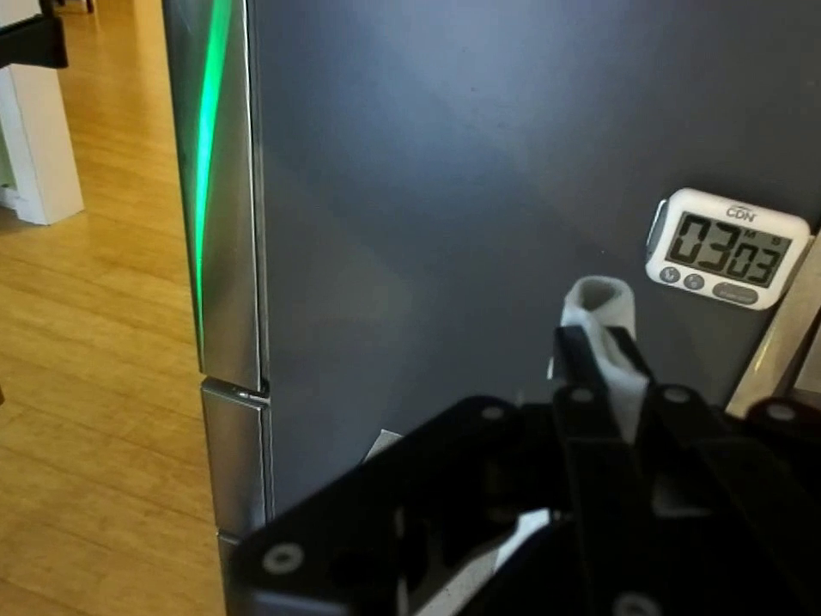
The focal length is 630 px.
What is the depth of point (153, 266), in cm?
222.3
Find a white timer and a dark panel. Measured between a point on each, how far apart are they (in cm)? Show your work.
White timer: at (732, 247), depth ≈ 37.2 cm
Dark panel: at (435, 212), depth ≈ 44.4 cm
Offset across the image ≈ 18.2 cm
Depth offset = 44.4 − 37.2 = 7.2 cm
Distance = √(offset across the image² + depth offset²) = √(18.2² + 7.2²) = 19.6 cm
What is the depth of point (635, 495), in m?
0.093
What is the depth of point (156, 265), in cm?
223.6
